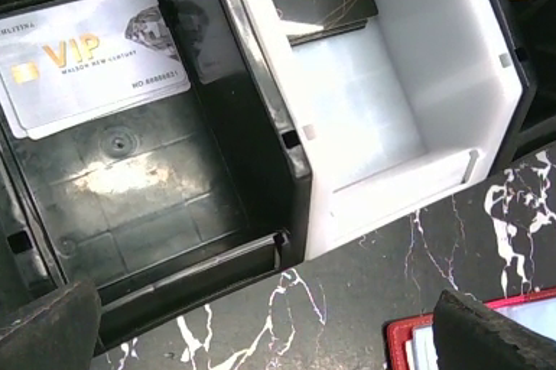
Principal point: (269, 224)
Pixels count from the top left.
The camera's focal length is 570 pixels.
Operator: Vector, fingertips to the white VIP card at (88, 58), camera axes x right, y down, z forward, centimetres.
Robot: (-8.8, -10.2, 13.2)
